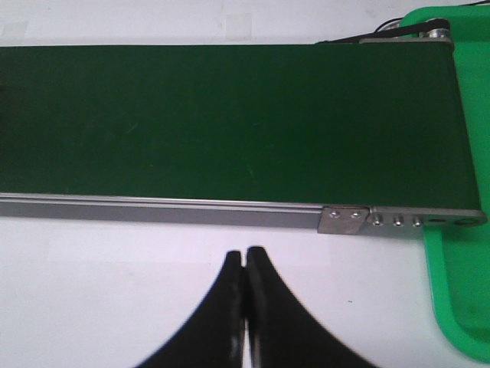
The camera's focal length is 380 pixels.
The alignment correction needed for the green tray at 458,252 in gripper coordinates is 17.8 cm right and 10.4 cm down.
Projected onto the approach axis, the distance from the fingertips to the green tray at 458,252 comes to 18.2 cm.
